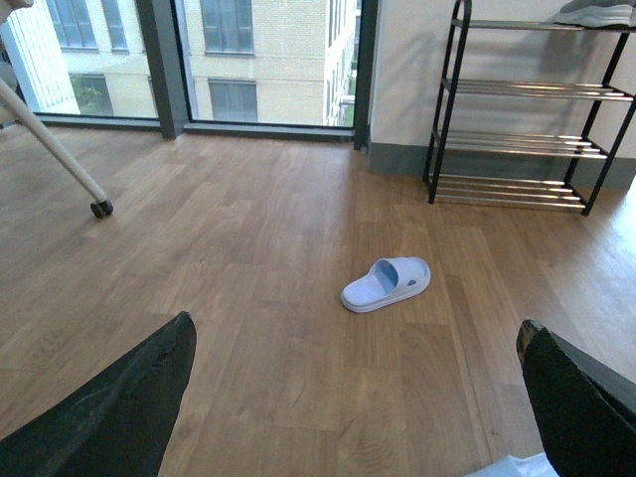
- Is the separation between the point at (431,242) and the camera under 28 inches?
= No
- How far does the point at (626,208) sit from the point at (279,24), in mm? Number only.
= 1457
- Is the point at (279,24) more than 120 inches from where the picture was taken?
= No
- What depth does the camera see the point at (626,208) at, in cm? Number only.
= 124.1
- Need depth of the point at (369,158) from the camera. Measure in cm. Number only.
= 146.5
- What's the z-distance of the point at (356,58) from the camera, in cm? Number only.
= 166.8
